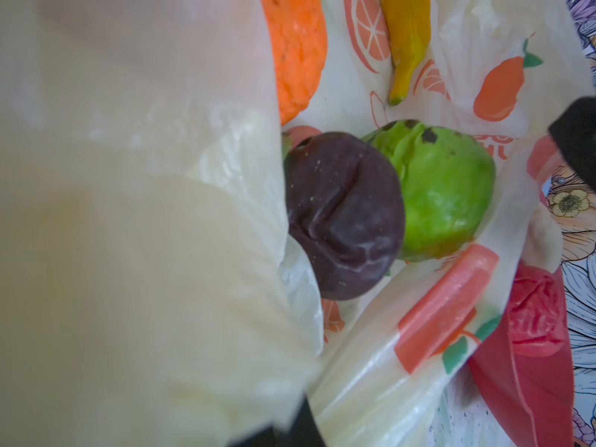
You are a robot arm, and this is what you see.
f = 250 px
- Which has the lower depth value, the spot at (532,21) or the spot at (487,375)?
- The closer one is the spot at (532,21).
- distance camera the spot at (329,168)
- Its depth is about 86mm.
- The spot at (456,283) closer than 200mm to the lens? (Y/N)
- Y
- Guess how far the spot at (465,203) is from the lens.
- That's 110mm.
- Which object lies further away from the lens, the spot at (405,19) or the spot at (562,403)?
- I think the spot at (562,403).
